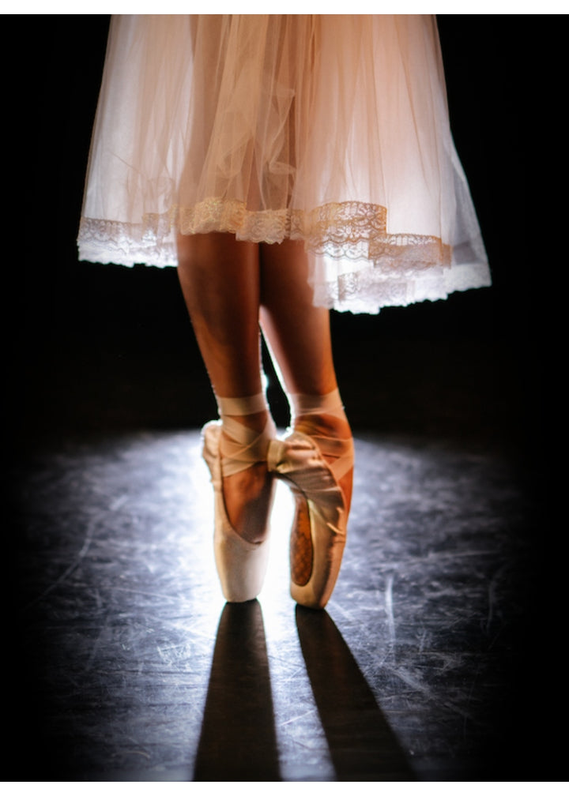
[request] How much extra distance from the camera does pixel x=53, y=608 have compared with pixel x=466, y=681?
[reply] Around 0.17 m
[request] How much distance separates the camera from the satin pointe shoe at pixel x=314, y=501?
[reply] Around 1.30 m
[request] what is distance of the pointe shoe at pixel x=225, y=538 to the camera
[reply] Around 1.31 m
